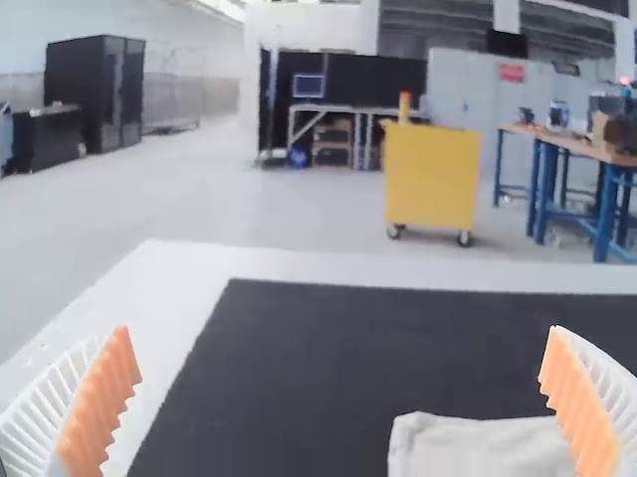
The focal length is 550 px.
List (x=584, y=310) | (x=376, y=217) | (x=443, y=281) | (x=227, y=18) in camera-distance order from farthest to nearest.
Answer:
(x=227, y=18) > (x=376, y=217) > (x=443, y=281) > (x=584, y=310)

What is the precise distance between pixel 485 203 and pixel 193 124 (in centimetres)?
468.2

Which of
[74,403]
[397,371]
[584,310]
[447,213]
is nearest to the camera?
[74,403]

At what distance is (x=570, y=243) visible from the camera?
409.6 cm

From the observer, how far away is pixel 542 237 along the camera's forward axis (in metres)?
4.147

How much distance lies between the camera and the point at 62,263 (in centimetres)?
309.3

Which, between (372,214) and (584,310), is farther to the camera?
(372,214)

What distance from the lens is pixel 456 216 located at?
147.48 inches

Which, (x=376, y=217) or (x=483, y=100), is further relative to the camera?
(x=483, y=100)

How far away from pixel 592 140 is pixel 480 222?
1.512m

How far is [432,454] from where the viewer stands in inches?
18.78

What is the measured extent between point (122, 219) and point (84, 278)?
1.359 meters

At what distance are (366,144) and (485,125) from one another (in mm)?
1567

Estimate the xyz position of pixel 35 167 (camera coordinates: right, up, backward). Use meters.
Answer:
(-3.826, 1.008, -5.739)

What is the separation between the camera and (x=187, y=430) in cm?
49.2

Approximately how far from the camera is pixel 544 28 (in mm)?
6684

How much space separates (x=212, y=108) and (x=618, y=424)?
8.605m

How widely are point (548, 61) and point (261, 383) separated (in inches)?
291.45

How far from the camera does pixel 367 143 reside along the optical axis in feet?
22.745

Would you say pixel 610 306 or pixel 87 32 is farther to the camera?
pixel 87 32

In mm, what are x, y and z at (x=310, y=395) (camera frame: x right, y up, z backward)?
(-36, -159, -577)

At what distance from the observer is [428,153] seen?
3675 millimetres

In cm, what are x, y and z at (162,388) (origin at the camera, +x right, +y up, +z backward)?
(-20.1, -15.5, -56.5)
